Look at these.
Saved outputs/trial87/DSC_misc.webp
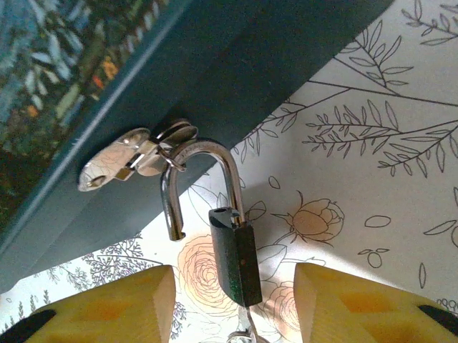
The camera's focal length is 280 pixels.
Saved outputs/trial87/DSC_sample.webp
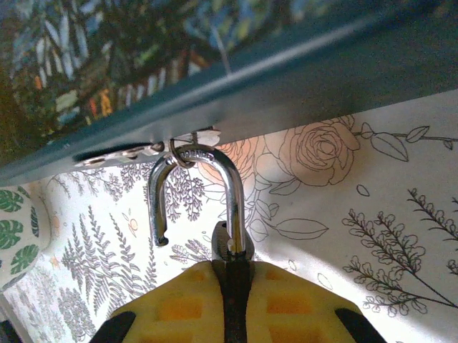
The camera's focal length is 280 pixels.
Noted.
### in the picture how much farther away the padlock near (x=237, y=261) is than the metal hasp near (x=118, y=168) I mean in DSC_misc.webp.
1.1 inches.

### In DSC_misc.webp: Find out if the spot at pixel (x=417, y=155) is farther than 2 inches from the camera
Yep.

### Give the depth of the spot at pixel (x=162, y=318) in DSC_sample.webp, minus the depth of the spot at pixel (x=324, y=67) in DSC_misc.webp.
-1.5 inches.

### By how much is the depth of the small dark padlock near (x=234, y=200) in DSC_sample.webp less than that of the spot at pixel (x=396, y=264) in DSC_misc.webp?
0.8 inches.

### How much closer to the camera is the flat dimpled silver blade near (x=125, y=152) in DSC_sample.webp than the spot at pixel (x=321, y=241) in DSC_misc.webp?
1.4 inches.

